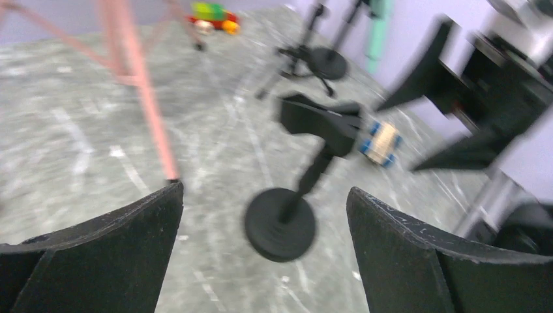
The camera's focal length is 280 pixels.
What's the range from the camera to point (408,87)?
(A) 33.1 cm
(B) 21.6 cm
(A) 33.1 cm
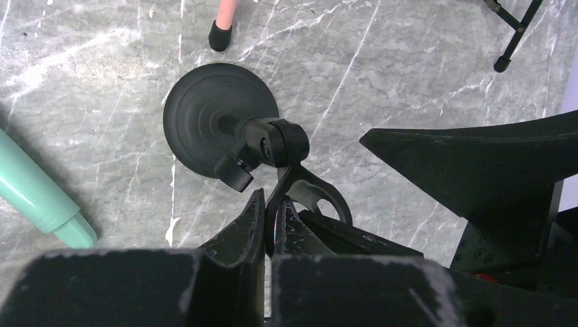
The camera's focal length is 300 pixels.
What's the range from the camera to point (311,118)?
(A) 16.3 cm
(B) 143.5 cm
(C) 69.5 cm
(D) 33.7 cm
(D) 33.7 cm
